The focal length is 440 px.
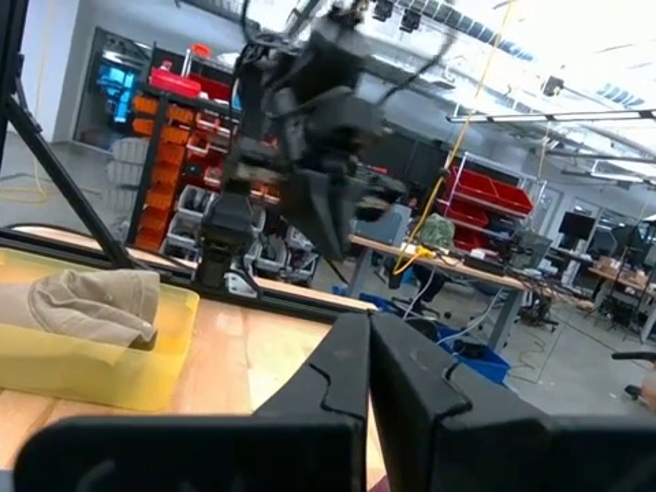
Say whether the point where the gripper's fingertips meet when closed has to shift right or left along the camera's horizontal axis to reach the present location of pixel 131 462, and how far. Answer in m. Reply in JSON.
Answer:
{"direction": "left", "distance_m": 0.024}

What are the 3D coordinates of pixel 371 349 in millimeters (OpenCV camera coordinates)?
(8, 20, 84)

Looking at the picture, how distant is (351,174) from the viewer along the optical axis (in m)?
0.417

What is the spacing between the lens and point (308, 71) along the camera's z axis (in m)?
0.414

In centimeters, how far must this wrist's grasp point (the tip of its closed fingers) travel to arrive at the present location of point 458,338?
264.2

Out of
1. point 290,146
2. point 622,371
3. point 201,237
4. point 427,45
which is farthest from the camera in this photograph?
point 427,45

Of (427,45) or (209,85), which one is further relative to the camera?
(427,45)

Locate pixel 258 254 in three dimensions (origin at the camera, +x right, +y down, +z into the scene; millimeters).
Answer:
(-346, 44, 2200)

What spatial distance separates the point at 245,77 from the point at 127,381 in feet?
1.587

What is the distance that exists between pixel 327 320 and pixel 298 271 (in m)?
1.423

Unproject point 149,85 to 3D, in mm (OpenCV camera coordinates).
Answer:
(-902, -811, 2205)

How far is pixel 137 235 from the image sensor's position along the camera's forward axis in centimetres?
233.2

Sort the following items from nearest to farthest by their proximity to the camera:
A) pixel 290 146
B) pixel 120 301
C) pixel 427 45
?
pixel 290 146 → pixel 120 301 → pixel 427 45

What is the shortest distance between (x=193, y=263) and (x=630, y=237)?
15.793ft

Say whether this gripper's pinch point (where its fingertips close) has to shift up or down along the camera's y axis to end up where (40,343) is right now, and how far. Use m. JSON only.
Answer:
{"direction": "down", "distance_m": 0.067}

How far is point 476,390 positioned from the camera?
63mm

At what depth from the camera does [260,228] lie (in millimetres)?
2224

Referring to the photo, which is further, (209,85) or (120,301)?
(209,85)

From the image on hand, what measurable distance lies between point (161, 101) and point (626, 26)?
3.597m

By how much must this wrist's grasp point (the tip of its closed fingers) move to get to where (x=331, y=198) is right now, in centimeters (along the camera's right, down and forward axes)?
(-0.6, -6.1, 28.5)

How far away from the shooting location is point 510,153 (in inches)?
183.55

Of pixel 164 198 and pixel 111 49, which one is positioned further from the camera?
pixel 111 49

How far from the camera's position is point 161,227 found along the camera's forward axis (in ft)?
7.719

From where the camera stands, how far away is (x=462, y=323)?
319.4cm

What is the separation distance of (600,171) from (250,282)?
16.382ft

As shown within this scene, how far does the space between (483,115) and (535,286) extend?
100.77 inches

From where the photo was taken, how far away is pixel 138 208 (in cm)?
228.7
